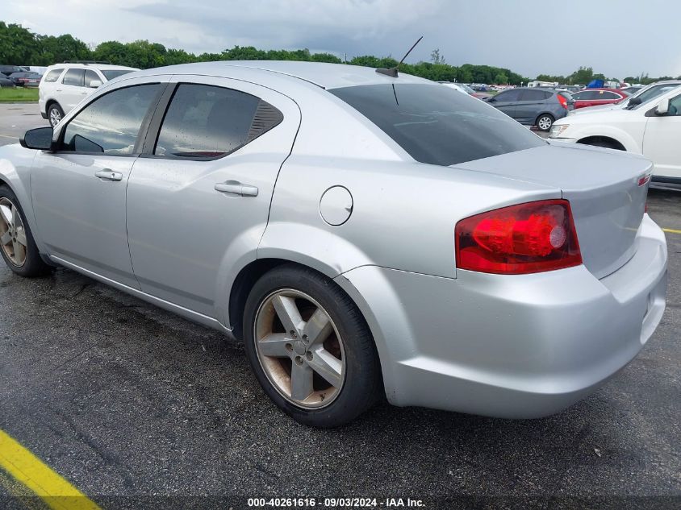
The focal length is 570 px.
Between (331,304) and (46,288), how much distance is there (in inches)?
114

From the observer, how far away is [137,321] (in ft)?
12.1

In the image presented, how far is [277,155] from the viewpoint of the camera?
254cm

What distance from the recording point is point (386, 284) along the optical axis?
6.91ft

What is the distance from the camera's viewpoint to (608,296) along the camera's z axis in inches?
79.6

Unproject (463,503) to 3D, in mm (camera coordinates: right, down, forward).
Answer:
(461, 931, 2133)

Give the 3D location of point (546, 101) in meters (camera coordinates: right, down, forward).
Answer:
(6.89, -5.15, 19.05)

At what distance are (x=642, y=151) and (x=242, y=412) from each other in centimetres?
710

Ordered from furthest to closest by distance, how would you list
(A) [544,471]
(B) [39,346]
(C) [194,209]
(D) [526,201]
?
(B) [39,346] > (C) [194,209] > (A) [544,471] > (D) [526,201]

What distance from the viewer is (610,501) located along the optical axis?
214cm

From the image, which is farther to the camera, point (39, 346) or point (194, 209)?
point (39, 346)

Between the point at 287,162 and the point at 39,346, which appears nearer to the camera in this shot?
the point at 287,162

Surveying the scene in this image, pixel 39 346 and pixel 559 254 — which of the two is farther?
pixel 39 346

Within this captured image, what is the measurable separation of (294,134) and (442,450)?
153cm

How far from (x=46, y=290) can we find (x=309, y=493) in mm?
2934

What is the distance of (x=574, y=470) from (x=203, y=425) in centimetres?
160

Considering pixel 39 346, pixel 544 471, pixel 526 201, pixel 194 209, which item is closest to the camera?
pixel 526 201

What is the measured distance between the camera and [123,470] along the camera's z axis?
2.29 metres

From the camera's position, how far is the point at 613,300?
204 cm

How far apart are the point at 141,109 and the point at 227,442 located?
1.91m

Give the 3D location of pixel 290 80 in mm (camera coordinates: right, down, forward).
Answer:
(-237, -834, 2724)

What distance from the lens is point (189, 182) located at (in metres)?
2.77

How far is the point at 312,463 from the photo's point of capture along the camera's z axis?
2.35 m
